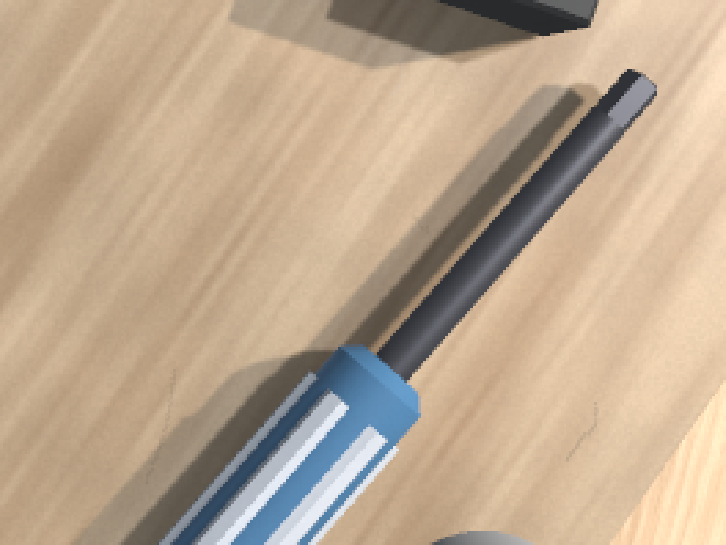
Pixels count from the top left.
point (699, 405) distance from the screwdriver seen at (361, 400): 73 millimetres
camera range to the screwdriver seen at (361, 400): 244 millimetres
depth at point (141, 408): 256 millimetres
